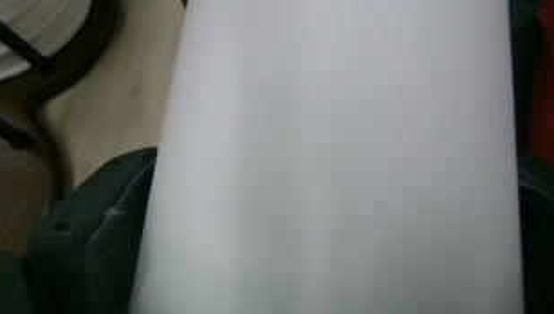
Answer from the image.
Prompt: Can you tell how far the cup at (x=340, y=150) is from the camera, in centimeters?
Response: Approximately 5.4 centimeters.

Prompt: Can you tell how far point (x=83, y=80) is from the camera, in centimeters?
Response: Approximately 19.3 centimeters.

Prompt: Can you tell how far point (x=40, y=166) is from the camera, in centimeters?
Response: Approximately 16.7 centimeters.

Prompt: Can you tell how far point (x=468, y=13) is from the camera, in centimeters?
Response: Approximately 6.0 centimeters.

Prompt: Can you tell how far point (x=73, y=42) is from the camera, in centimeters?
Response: Approximately 18.8 centimeters.

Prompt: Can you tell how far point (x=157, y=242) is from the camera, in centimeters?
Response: Approximately 6.4 centimeters.

